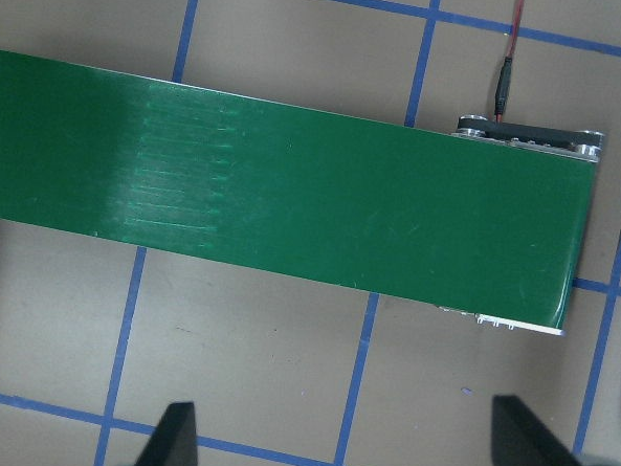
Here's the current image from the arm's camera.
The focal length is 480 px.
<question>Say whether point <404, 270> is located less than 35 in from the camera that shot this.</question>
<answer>Yes.</answer>
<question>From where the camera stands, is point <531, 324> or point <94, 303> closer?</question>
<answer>Point <531, 324>.</answer>
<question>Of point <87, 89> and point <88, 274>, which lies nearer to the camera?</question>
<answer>Point <87, 89>.</answer>
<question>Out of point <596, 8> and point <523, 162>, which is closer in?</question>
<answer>Point <523, 162>.</answer>
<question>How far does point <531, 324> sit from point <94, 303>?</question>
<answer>16.7 in.</answer>
